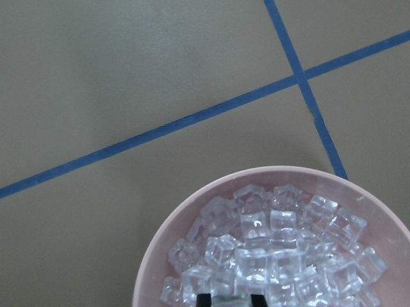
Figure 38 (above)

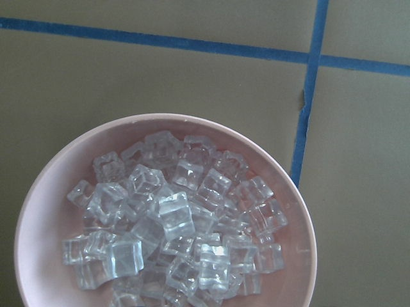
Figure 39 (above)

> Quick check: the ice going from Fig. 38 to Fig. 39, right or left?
Left
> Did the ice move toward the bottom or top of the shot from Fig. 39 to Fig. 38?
Bottom
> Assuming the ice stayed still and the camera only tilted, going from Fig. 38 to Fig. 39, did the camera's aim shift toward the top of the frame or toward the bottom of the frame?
Toward the bottom of the frame
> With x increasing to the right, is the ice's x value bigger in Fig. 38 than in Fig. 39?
Yes
